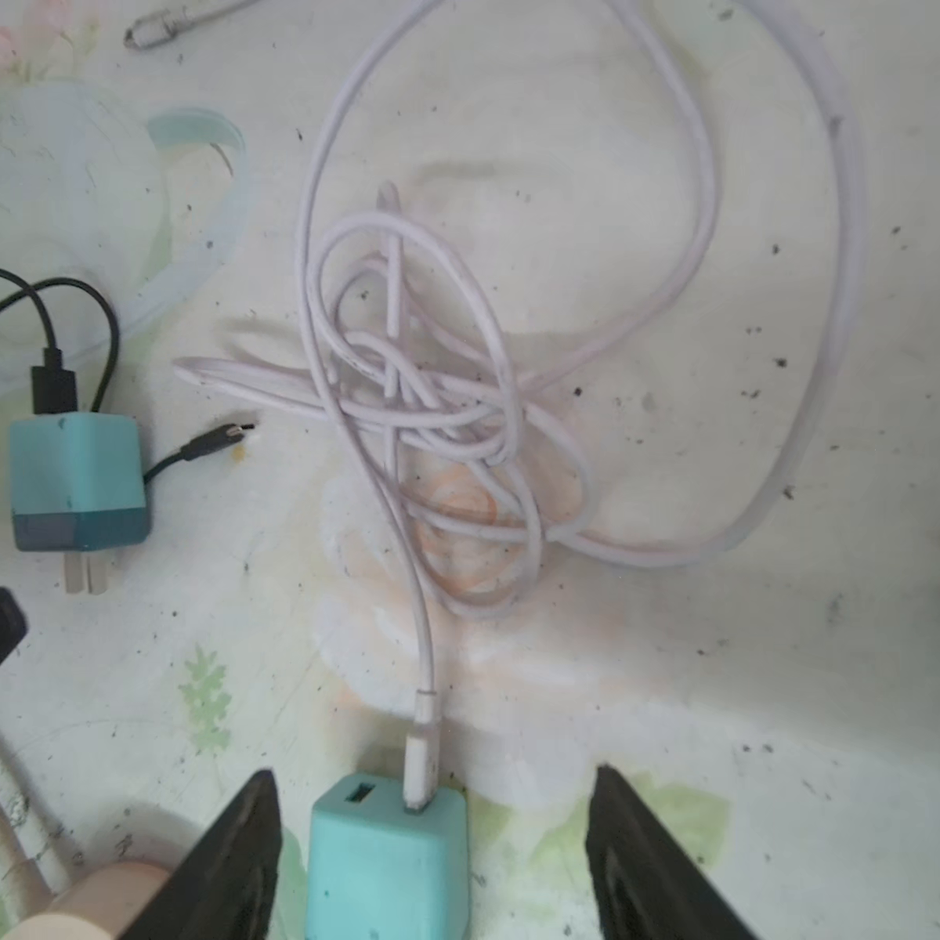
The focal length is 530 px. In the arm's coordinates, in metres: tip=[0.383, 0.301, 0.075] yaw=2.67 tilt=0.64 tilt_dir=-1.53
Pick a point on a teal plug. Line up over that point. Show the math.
Teal plug: at (388, 859)
Going straight down, the gripper lands at: (511, 695)
Gap right in the image ≈ -0.027 m
Gap up in the image ≈ -0.036 m
Image right, in the arm's axes = (cos(yaw), sin(yaw)) = (cos(2.67), sin(2.67)) = (-0.891, 0.454)
Image up, in the arm's axes = (-sin(yaw), cos(yaw)) = (-0.454, -0.891)
Move = gap right × image right + gap up × image up = -0.027 × (-0.891, 0.454) + (-0.036) × (-0.454, -0.891) = (0.040, 0.020) m
Target = tip + move = (0.383, 0.301) + (0.040, 0.020) = (0.423, 0.321) m
Length of the move = √(0.040² + 0.020²) = 0.045 m
Lined up to begin with (within 0.02 m)? 0.045 ≥ 0.02, so no
